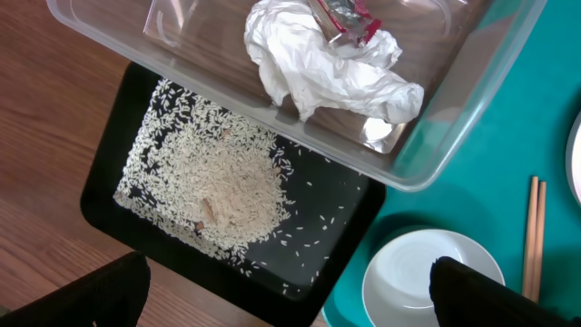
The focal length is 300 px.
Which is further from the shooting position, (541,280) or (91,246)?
(91,246)

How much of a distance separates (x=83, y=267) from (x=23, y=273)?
3.56 inches

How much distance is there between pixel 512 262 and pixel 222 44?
366 mm

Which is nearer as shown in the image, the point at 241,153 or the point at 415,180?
the point at 415,180

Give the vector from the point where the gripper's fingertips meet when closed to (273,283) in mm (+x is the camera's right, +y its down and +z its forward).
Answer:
(-20, 102, 239)

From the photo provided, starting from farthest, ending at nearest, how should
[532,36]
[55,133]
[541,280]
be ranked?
[55,133]
[541,280]
[532,36]

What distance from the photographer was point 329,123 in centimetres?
29.7

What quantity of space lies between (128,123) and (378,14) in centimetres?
27.7

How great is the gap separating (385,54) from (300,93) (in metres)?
0.077

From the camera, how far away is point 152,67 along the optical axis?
0.724 ft

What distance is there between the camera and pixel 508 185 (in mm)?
282

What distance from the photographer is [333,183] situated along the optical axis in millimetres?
307

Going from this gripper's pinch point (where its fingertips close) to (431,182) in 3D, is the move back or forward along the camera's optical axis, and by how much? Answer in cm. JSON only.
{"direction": "forward", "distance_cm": 10.4}

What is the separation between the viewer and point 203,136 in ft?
1.041

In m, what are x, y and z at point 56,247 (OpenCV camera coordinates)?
(-0.298, 0.105, 0.368)

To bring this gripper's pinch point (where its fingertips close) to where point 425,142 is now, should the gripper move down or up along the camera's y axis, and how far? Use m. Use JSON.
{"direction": "up", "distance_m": 0.052}

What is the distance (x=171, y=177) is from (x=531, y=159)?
1.202 ft

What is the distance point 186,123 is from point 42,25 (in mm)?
200

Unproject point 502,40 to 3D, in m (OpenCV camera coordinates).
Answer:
(0.134, -0.079, 0.186)

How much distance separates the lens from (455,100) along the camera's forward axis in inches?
8.49

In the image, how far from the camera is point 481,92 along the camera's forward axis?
0.188m

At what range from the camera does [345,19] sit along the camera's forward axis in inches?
9.17

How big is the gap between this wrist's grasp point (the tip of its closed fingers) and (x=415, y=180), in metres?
0.140

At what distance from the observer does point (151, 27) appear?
30.6 cm

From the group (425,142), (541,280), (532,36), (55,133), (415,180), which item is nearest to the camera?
(415,180)

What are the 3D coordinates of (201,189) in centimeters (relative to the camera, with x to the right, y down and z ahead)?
(-10.0, 2.8, 32.6)

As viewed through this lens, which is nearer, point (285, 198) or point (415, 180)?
point (415, 180)
